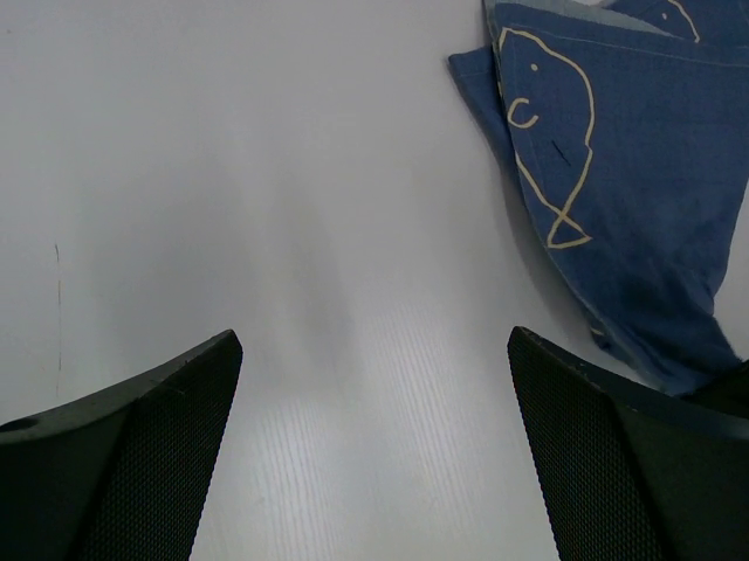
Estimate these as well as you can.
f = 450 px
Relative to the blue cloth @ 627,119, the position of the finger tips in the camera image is lower.
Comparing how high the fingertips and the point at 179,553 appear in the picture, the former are higher.
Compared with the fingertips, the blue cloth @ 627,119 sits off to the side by 24.5 cm right.
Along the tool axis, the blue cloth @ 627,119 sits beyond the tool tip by 30.7 cm.
